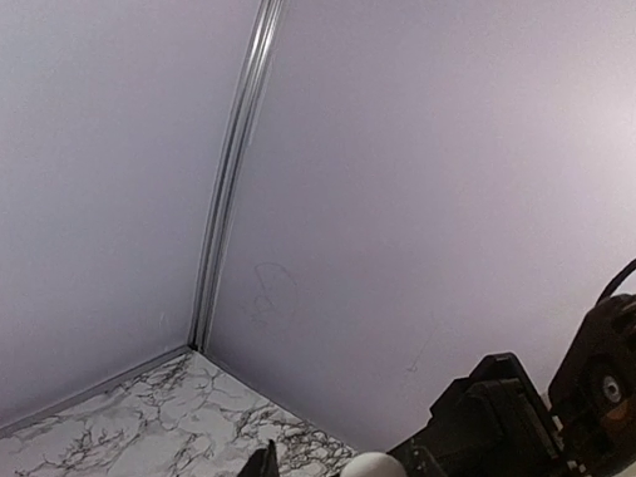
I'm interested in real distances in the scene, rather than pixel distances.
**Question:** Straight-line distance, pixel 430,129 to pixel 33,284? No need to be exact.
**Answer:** 64 cm.

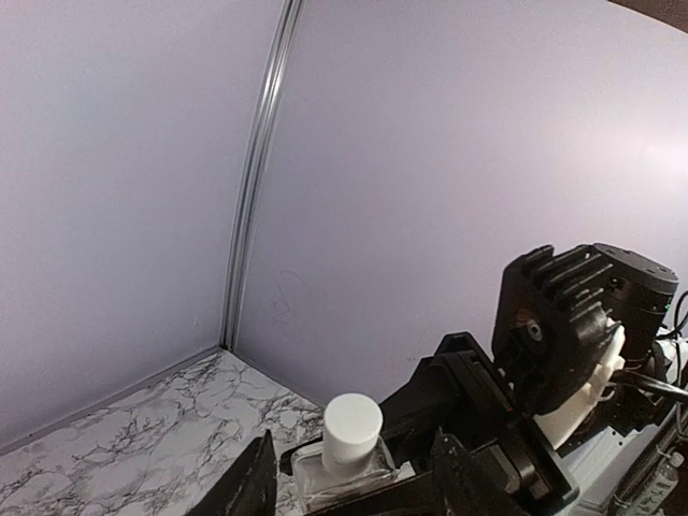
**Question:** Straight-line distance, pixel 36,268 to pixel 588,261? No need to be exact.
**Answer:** 63 cm.

